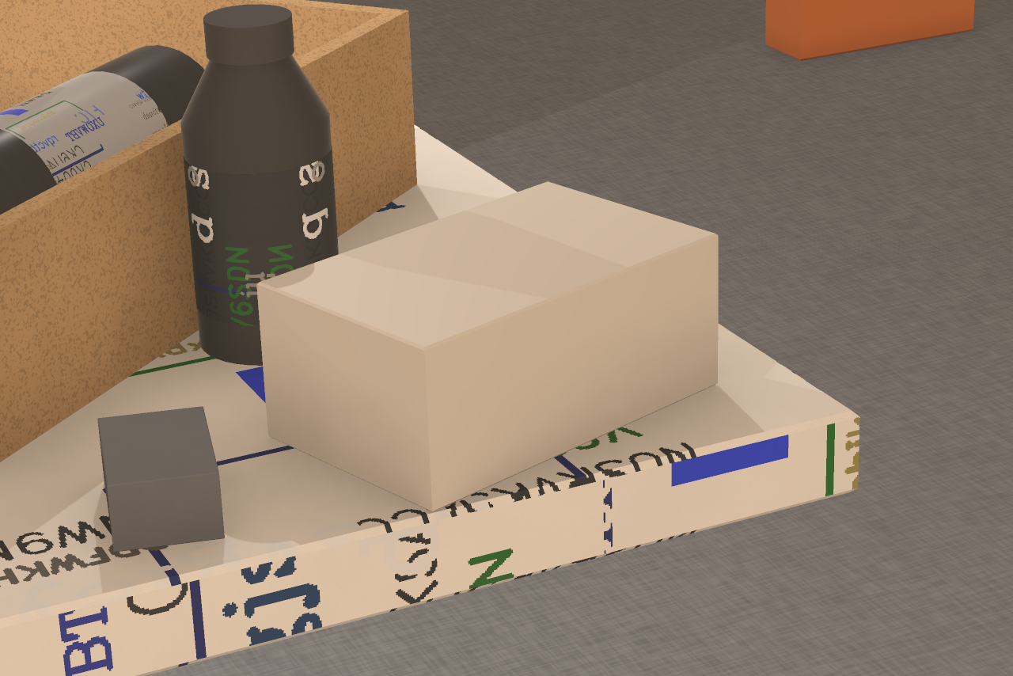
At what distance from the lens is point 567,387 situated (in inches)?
29.89

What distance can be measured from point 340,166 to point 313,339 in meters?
0.21

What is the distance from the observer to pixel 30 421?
786 mm

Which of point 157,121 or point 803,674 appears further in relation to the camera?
point 803,674

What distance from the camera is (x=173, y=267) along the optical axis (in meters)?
0.85

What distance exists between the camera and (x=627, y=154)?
3.08 metres

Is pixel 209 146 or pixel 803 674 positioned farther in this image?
pixel 803 674

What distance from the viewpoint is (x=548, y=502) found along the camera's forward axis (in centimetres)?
74.7

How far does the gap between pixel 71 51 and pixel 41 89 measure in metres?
0.03

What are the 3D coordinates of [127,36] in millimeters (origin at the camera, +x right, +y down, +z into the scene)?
(-163, -130, 1040)

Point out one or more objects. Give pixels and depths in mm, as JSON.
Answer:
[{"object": "box", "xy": [488, 340], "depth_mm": 728}, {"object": "bottle", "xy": [253, 174], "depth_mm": 813}]

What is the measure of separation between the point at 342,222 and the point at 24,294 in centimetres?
20.8

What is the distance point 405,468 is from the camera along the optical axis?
73.4cm

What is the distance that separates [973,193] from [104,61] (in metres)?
1.99

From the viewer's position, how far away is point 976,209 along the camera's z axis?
2.85m

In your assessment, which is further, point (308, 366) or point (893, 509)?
point (893, 509)

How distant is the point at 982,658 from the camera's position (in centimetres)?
190.4

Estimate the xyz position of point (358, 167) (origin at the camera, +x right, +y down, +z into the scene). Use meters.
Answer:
(-0.059, -0.068, 0.964)
